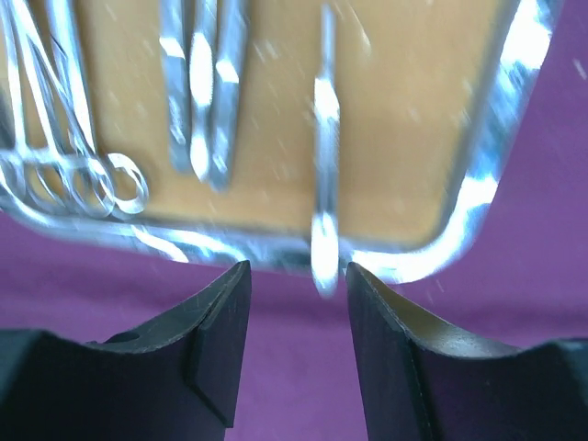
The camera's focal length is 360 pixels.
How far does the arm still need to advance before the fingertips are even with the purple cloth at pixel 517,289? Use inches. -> ~1.1 in
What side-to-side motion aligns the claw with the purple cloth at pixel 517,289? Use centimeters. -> 13.2 cm to the right
